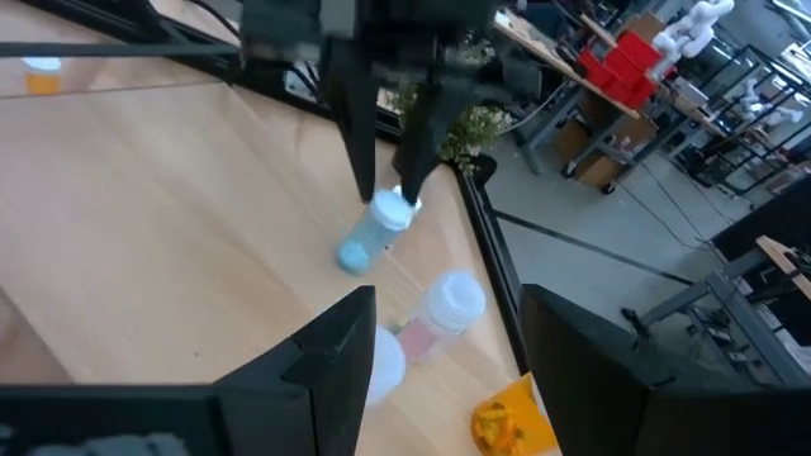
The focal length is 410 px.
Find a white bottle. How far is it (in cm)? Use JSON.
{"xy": [454, 302], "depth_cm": 22.8}
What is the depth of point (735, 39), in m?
4.374
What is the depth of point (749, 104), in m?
4.632
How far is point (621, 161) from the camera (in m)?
3.443
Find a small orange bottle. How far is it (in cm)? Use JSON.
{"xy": [43, 67], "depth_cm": 36.1}
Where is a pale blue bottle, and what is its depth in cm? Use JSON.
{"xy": [384, 222], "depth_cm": 24.2}
